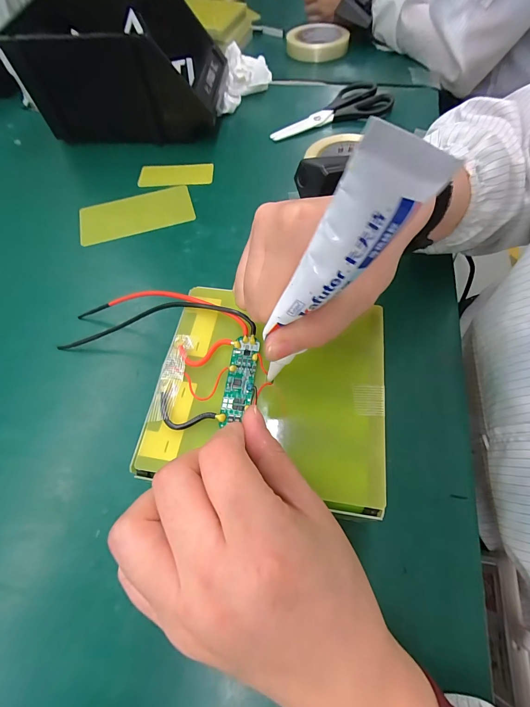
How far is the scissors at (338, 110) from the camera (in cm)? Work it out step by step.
Edge pixels: (270, 135), (393, 105)
True span parallel to the image plane ≈ 18.7 cm
Apparent span = √((393 − 270)² + (135 − 105)²) = 127 px
Focal length ≈ 320 px
Depth = focal length × true span / apparent span = 320 × 18.7 / 127 = 47.1 cm
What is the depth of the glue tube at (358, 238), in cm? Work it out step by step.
Edge pixels: (373, 118), (263, 340)
True span parallel to the image plane ≈ 10.3 cm
Apparent span = √((373 − 263)² + (340 − 118)²) = 248 px
Depth = focal length × true span / apparent span = 320 × 10.3 / 248 = 13.3 cm
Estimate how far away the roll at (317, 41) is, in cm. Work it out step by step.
Edge pixels: (285, 42), (349, 42)
True span parallel to the image plane ≈ 11.5 cm
Apparent span = 349 − 285 = 64 px
Depth = focal length × true span / apparent span = 320 × 11.5 / 64 = 57.5 cm
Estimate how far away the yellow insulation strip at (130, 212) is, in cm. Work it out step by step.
Edge pixels: (79, 228), (191, 202)
True span parallel to the image plane ≈ 14.2 cm
Apparent span = √((191 − 79)² + (228 − 202)²) = 115 px
Depth = focal length × true span / apparent span = 320 × 14.2 / 115 = 39.5 cm
